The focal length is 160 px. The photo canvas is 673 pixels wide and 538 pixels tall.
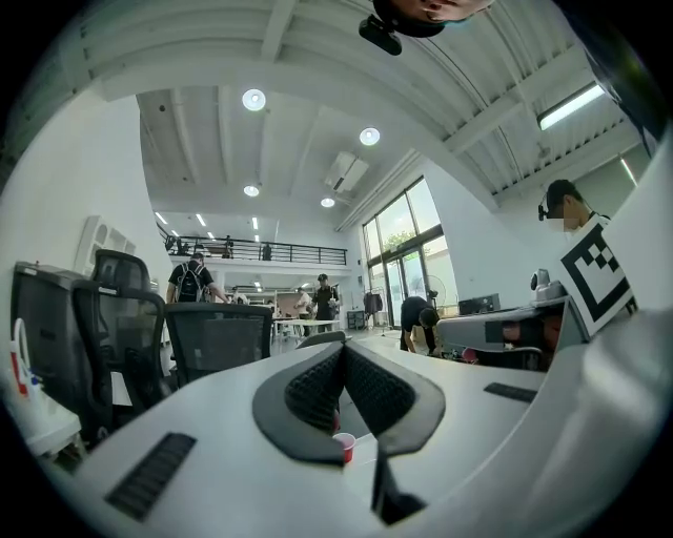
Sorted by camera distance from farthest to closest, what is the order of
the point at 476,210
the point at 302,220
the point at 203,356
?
the point at 302,220 > the point at 476,210 > the point at 203,356

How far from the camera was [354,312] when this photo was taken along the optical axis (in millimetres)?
5267

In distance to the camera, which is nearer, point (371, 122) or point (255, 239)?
point (371, 122)

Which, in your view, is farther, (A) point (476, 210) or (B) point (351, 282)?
(B) point (351, 282)

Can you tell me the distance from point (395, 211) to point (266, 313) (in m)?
5.062

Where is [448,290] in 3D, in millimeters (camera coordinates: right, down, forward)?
(2612, 590, 3319)

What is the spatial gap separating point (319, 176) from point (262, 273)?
358.1 cm

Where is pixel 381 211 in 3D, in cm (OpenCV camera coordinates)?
(150.8, -193.4, 537.7)

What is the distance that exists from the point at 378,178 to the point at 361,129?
1525 millimetres

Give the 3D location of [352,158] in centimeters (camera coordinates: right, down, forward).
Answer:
(38.0, -294.2, 382.4)

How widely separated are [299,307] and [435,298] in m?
3.270

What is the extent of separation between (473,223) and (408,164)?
7.587 feet

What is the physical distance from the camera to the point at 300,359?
0.252ft

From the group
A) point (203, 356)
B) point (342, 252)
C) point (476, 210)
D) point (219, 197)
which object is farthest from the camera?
point (342, 252)

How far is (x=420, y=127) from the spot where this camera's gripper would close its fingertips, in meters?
1.805

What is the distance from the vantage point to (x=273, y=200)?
16.601ft

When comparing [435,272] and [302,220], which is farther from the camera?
[302,220]

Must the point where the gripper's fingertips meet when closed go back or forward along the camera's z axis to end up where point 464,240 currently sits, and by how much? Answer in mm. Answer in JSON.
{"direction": "forward", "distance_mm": 2701}

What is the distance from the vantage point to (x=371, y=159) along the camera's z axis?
4078 millimetres

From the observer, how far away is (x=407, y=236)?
4.391 meters

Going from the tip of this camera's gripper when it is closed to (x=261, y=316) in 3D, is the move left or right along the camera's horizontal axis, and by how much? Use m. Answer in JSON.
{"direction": "left", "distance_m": 0.347}

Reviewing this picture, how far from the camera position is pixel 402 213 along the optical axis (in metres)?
4.576

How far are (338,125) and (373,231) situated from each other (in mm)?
3585

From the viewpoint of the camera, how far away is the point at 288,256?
5351mm

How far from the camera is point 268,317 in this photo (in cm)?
65.5

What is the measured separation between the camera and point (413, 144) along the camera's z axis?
1234mm

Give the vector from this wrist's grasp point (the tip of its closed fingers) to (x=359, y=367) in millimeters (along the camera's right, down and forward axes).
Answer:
(4, 8, -23)
